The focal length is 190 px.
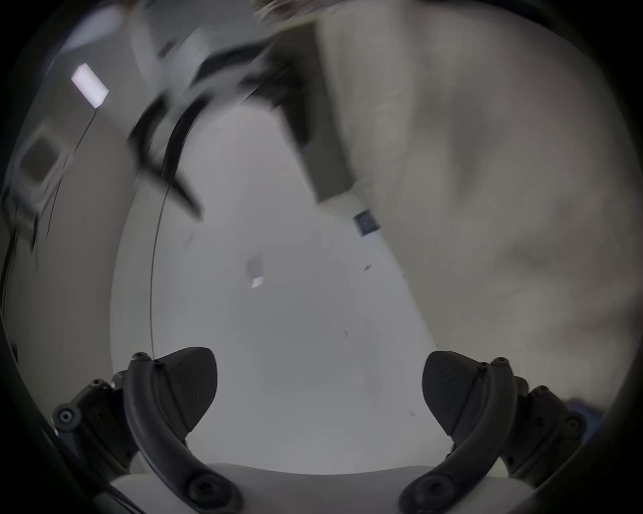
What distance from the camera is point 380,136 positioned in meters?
0.535

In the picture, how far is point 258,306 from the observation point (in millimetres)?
1335

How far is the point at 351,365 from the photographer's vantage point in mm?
1025

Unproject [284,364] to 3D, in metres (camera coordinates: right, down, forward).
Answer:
(-0.248, 0.707, 1.129)

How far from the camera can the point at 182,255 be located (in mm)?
1840

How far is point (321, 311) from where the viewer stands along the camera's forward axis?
3.938 feet

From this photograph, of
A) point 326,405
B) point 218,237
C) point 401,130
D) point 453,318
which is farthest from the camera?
point 218,237

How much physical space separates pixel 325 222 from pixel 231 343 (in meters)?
1.186

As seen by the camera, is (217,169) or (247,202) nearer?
(247,202)

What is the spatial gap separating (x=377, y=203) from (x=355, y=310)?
648 mm

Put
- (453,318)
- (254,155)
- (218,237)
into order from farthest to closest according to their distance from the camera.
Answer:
(254,155), (218,237), (453,318)

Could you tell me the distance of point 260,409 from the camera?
1031 mm

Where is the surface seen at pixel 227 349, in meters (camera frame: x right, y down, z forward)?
(-0.745, 0.718, 1.275)

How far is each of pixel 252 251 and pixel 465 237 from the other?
147.7 centimetres

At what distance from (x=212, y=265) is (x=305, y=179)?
1.188m

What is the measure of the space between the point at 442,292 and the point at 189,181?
11.231 feet

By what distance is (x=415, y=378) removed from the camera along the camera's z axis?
0.886 metres

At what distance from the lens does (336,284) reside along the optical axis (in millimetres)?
1237

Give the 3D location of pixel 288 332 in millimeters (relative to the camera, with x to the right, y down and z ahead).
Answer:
(-221, 502, 1205)

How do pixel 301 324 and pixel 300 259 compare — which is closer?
pixel 301 324

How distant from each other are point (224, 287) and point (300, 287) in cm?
70.9

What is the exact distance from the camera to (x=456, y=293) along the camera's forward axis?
49.6cm
